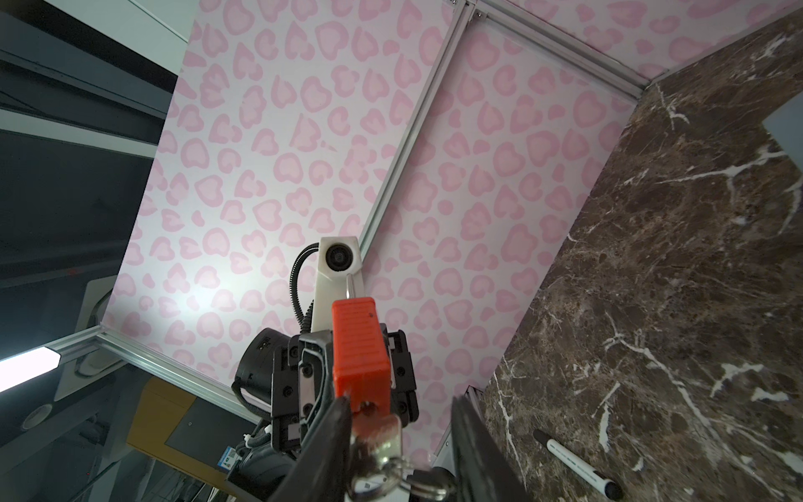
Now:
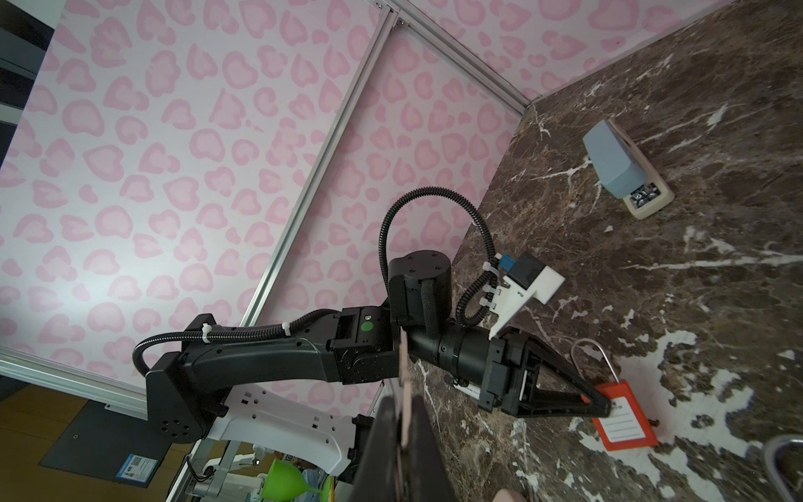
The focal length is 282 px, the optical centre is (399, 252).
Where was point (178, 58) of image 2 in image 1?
[264, 91]
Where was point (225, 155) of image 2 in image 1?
[303, 176]
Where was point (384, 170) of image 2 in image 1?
[459, 180]
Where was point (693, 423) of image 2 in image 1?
out of view
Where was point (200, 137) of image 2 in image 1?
[282, 161]
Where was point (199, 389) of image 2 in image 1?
moved
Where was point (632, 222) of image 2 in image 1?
out of view
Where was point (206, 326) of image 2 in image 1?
moved
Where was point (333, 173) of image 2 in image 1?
[403, 187]
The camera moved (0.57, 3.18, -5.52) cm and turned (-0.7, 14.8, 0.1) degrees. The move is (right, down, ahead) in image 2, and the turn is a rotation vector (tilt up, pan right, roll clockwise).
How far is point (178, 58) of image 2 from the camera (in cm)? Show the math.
In image 1: (264, 91)
Lens distortion: small, but non-square pixels can throw off triangulation
Estimated depth ≈ 59.8 cm
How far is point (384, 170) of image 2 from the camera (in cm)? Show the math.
In image 1: (459, 180)
Lens distortion: small
With the camera's turn undone = (459, 180) rotated by (0.7, -14.8, -0.1) degrees = (385, 178)
Parallax in y = 178 - 170 = 8 px, too small to triangulate
Estimated depth ≈ 72.4 cm
